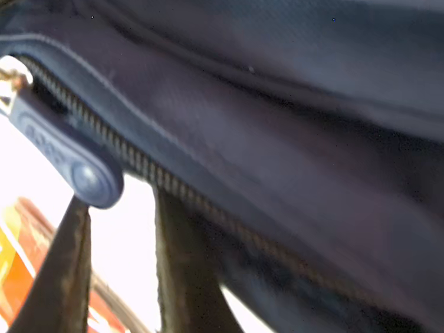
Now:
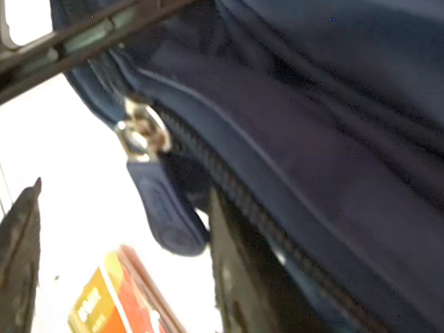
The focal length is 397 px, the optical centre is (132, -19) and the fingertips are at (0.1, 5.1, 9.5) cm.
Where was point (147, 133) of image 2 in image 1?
[9, 78]
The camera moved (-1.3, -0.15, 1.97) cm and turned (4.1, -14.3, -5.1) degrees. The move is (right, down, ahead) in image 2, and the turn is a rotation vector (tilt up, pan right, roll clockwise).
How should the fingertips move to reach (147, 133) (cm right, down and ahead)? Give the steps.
Match in image 1: (9, 78)
Lens distortion: small
Corrected for the turn = (9, 78) rotated by (-4.1, 14.3, 5.1) degrees = (101, 97)
Parallax in x = 101 − 147 = -46 px
Pixels from centre = 101 − 132 = -31 px
Depth = (focal length × move right − pixels from centre × move ahead) / parallax = (397 × (-1.3) − (-31) × 1.97) / (-46) = (-516.1 − (-61.07)) / (-46) = -455.03 / (-46) = 9.9 cm
Right of the camera ≈ 0.4 cm
Down from the camera ≈ 3.5 cm
Offset = (right, down, depth) − fingertips = (0.4, 3.5, 9.9) − (0.1, 5.1, 9.5) = (0.3, -1.6, 0.4) cm
If I closed now, would that point be between the fingertips? maybe
